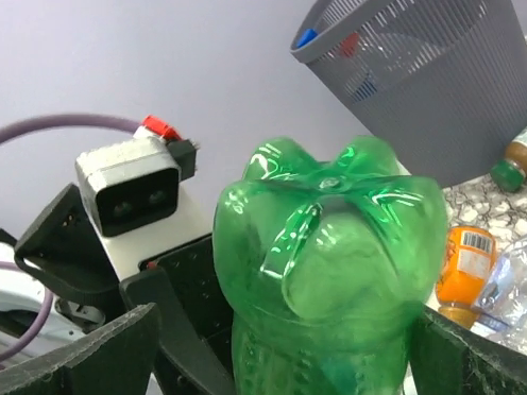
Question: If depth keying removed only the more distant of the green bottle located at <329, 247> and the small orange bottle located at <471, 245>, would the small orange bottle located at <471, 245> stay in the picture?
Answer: No

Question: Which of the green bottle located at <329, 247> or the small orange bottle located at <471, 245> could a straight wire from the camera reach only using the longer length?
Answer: The small orange bottle

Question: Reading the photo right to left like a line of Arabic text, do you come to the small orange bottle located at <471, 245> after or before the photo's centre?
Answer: Before

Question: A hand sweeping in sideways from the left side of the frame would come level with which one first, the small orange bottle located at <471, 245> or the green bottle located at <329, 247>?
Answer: The green bottle

